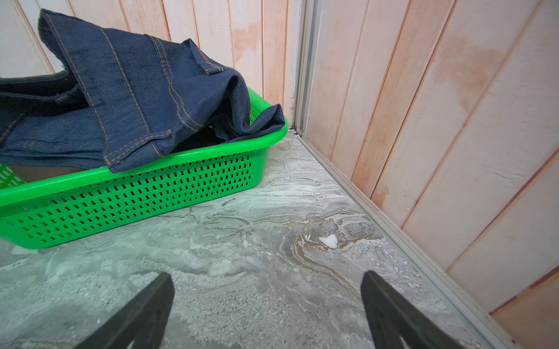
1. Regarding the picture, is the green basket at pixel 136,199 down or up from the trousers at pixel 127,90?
Down.
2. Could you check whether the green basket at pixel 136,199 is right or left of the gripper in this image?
Left.
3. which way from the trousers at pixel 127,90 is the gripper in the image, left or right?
Right.
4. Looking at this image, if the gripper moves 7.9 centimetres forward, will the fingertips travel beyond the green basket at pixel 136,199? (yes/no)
No.
